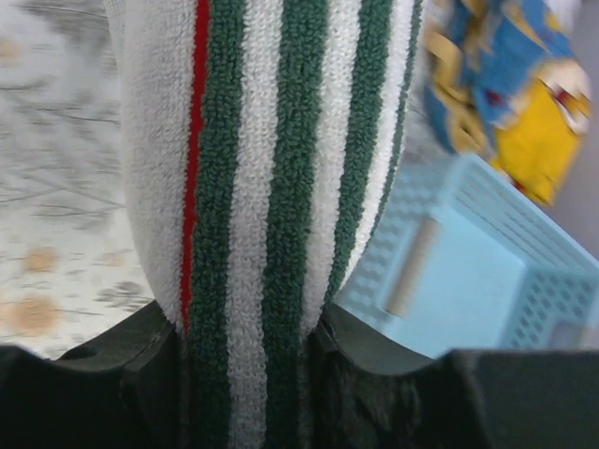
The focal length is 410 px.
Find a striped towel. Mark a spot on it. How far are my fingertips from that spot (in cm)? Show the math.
Where the fingertips would meet: pixel (244, 275), depth: about 14.9 cm
Striped towel: pixel (267, 77), depth: about 8.1 cm
Ahead = object depth - fingertip depth = 8.1 - 14.9 = -6.8 cm
Right of the fingertips: about 0.5 cm
Down from the fingertips: about -4.7 cm
Total distance = sqrt(ahead^2 + right^2 + down^2) = sqrt((-6.8)^2 + 0.5^2 + (-4.7)^2) = 8.3 cm
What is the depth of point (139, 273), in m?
0.302
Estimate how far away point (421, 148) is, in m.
0.414
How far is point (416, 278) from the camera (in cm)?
31.5
